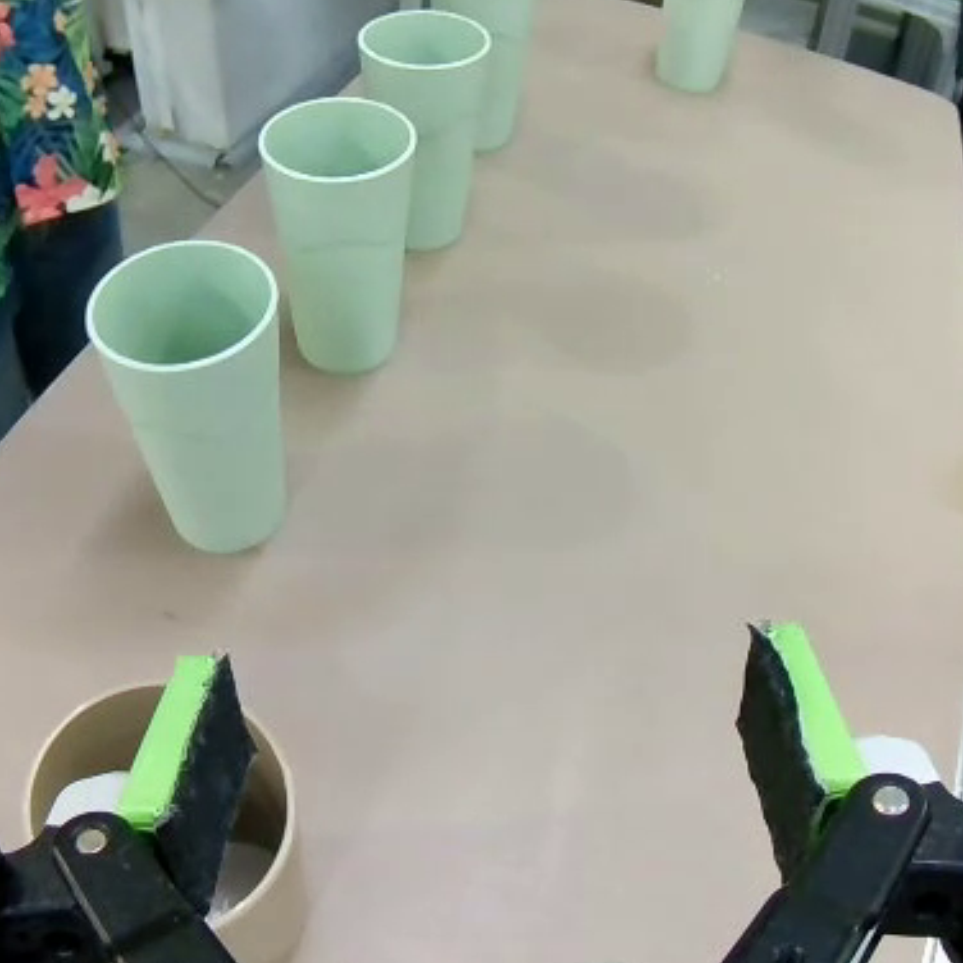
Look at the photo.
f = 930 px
Q1. Suppose a bug flipped the camera feed horizontally. Would the mint-green cup at pixel (183,316) then show up to the left or right of the green cup at pixel (359,213)?
A1. Right.

Q2. If you moved straight from the lens to each object at the same pace, which trip, to the green cup at pixel (359,213) or the tan cup at pixel (98,741), would be slower?
A2. The green cup.

Q3. Moving straight at a fixed speed, which of the tan cup at pixel (98,741) or the green cup at pixel (359,213) would take the camera more seconds to touch?
A3. The green cup.

Q4. To carry the tan cup at pixel (98,741) over to the green cup at pixel (359,213), should the arm head toward the left side of the frame?
A4. No.

Q5. Of right or left, which half of the picture contains the mint-green cup at pixel (183,316)?
A5. Left.

